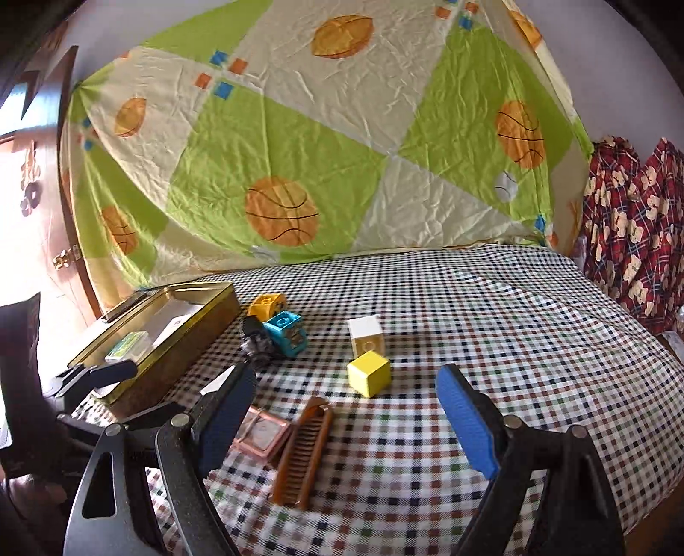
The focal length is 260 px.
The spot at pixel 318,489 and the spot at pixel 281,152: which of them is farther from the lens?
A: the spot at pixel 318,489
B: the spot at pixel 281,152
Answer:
B
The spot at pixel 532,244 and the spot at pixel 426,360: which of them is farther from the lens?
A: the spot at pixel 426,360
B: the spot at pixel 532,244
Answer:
B
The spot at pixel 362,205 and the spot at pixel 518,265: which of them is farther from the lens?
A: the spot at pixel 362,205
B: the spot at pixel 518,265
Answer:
A
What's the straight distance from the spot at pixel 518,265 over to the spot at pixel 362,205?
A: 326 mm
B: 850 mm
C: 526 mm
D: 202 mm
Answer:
A
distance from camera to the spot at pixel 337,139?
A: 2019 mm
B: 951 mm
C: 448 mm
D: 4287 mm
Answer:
C
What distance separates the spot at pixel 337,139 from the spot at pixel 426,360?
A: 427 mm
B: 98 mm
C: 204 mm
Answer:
A
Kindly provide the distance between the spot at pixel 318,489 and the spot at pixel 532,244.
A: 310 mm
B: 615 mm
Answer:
B
